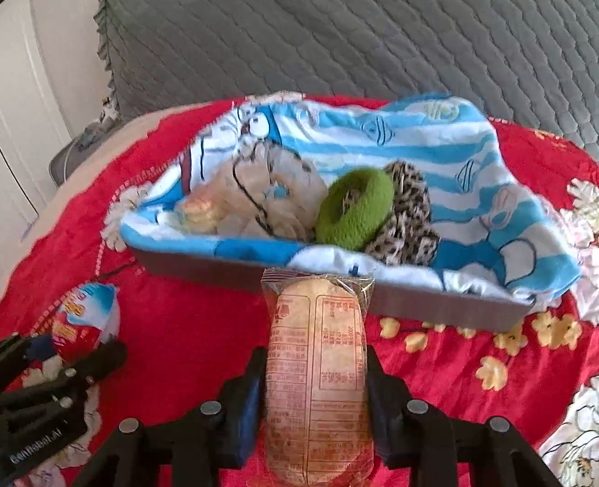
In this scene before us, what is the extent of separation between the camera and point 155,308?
19.7 centimetres

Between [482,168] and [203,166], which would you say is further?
[203,166]

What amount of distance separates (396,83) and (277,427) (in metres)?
0.543

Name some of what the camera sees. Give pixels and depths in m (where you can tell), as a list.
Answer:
- green ring (354, 209)
- blue striped cloth (478, 182): 0.198 m
- leopard-print scrunchie (409, 218): 0.176 m
- low grey box (432, 300): 0.139 m
- long snack packet (318, 373): 0.088 m
- egg (90, 319): 0.132 m

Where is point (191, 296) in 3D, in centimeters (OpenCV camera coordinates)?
(-8.3, 3.8, 20.0)

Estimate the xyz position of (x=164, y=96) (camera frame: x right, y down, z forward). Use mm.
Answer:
(-331, -370, 561)

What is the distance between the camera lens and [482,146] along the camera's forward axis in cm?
21.6

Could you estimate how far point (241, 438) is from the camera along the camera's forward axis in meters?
0.060

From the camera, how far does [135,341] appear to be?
0.177m

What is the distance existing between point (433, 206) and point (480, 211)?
44 millimetres

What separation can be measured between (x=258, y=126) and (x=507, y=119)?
0.465m

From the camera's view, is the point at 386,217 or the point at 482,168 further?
the point at 482,168

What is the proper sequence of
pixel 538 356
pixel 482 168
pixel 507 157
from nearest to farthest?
1. pixel 538 356
2. pixel 482 168
3. pixel 507 157

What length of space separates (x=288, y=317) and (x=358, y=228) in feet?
0.253

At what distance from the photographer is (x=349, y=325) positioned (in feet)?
0.335

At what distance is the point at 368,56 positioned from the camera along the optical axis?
0.421 metres

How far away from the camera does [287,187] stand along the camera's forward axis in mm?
207

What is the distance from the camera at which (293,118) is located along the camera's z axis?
12.25 inches
